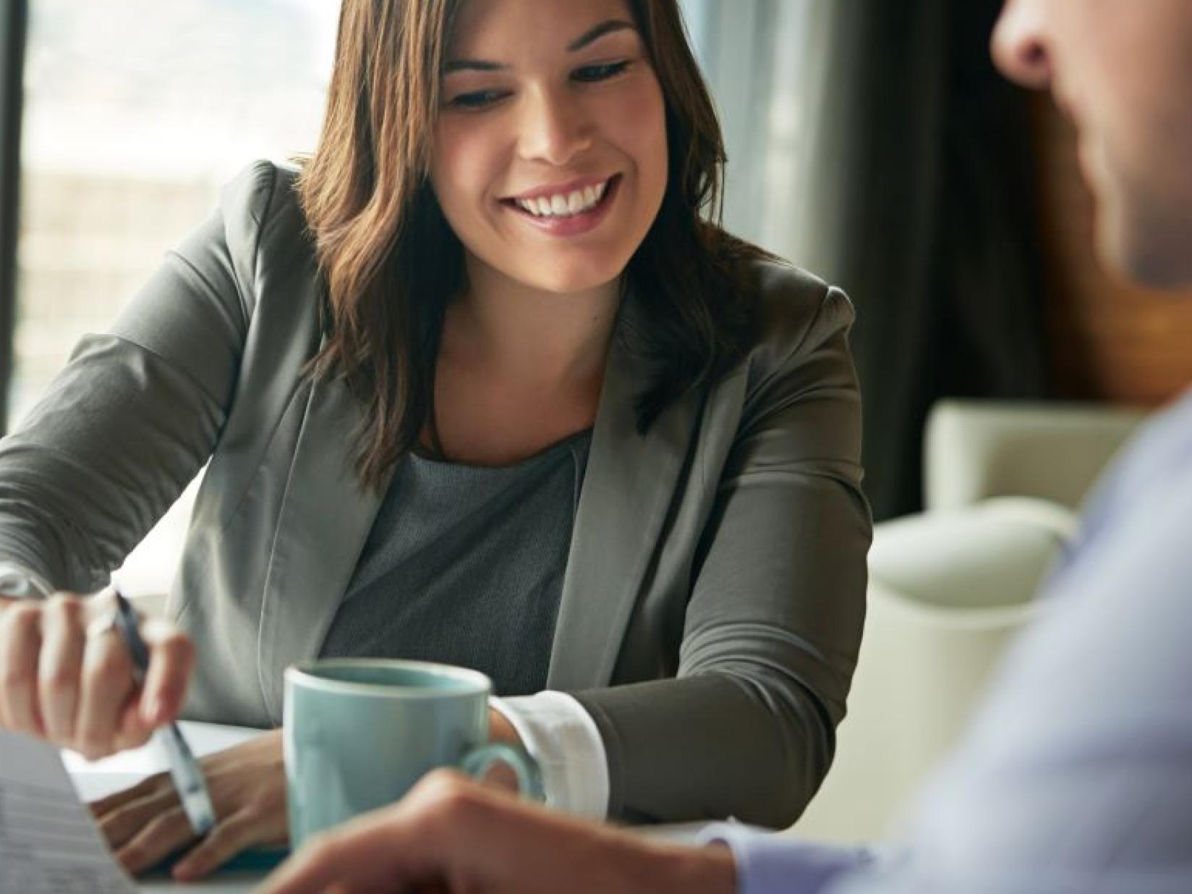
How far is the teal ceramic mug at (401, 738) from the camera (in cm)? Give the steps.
Edge pixels: (285, 773), (537, 774)
Physical size ≈ 11.7 cm
Size in pixels = sqrt((537 - 285)^2 + (774 - 773)^2) = 252 px
Focal length ≈ 1760 px
Depth = focal length * physical size / size in pixels = 1760 * 11.7 / 252 = 81.7 cm
